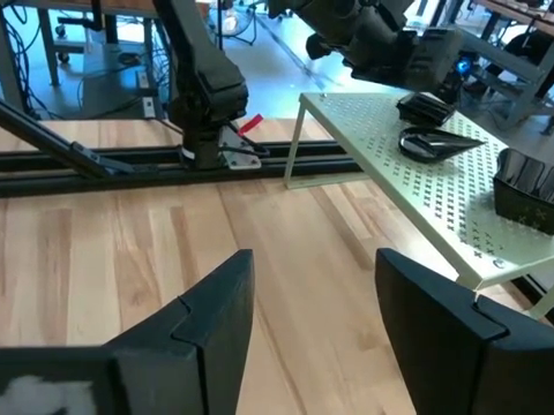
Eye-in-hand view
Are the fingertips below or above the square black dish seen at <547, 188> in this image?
below

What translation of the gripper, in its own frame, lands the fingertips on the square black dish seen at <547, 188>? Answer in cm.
24.8 centimetres right / 5.8 centimetres down / 25.7 centimetres forward

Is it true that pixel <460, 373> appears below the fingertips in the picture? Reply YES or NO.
YES

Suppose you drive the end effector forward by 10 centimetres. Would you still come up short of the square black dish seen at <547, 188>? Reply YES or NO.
YES

